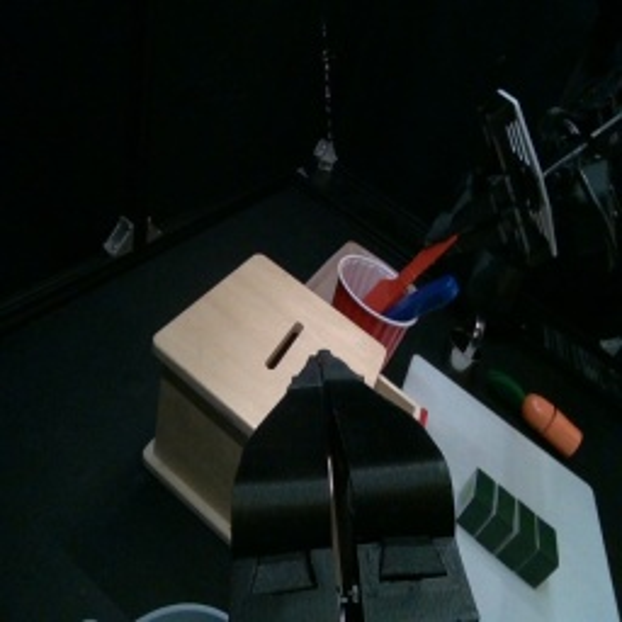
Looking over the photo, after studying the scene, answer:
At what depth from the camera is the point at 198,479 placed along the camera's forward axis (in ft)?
1.017

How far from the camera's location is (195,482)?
0.313 m

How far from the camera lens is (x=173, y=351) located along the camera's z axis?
10.52 inches
